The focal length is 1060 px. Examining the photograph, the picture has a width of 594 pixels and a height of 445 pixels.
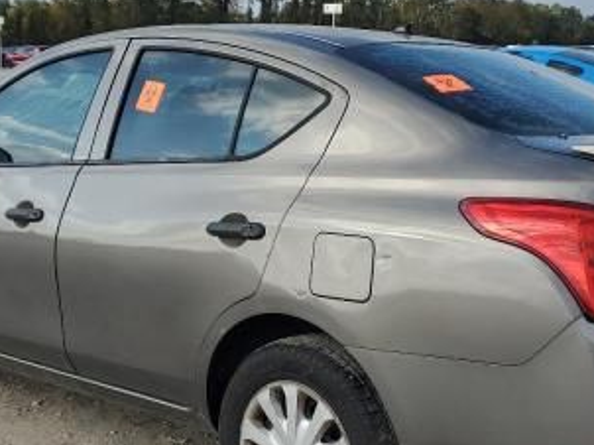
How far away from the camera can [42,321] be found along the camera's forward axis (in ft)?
12.9

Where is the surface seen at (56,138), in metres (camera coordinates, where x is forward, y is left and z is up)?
(4.05, 0.92, 0.32)

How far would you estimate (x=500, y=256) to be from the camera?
2.65m

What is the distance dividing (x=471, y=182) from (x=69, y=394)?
8.60 ft

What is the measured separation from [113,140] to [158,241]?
54 cm

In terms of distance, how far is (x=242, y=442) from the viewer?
3192 mm

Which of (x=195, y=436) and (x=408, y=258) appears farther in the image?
(x=195, y=436)

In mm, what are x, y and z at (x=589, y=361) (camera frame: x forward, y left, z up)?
(2527, -703, -334)

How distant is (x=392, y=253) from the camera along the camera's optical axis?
282 centimetres

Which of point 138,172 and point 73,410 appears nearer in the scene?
point 138,172

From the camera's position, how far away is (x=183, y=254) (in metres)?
3.34

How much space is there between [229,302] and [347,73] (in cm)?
78

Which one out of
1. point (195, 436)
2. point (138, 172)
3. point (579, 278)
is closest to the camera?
point (579, 278)

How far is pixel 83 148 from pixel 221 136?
2.27ft

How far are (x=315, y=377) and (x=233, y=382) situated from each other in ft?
1.19

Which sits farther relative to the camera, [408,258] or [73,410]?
[73,410]

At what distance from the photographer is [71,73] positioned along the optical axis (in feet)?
13.6

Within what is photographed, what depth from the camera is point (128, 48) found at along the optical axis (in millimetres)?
3888

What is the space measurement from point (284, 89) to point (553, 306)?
120 centimetres

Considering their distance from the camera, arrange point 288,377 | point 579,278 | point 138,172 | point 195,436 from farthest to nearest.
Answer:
point 195,436 > point 138,172 > point 288,377 > point 579,278

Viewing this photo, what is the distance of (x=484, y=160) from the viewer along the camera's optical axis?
2820 millimetres

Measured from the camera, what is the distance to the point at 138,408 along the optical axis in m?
3.71

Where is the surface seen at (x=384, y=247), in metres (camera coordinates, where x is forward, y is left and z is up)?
(2.84, -0.24, -0.07)
